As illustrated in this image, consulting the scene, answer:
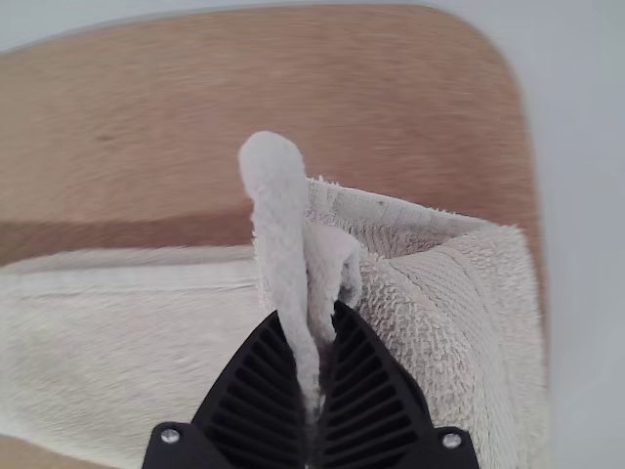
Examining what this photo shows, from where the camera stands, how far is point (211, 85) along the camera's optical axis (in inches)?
8.29

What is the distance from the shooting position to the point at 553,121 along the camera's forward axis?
0.20m

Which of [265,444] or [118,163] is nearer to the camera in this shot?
[265,444]

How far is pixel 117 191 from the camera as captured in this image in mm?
215

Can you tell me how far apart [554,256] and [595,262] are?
0.02m

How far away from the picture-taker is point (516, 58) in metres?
0.21

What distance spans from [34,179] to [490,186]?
203 mm

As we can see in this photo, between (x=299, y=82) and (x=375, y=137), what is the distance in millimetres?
38

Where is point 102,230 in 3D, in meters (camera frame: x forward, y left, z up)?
(0.215, 0.094, 0.007)

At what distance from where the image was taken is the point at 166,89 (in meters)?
0.21

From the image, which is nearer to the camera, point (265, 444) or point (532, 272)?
point (265, 444)

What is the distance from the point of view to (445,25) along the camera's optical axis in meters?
0.20

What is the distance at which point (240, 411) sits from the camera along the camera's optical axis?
0.343 ft

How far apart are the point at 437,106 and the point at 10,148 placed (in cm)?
20.2

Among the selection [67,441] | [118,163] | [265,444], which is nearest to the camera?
[265,444]

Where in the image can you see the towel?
(128, 322)

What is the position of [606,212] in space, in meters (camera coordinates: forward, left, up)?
(0.201, -0.124, 0.015)

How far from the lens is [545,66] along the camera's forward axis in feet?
0.68
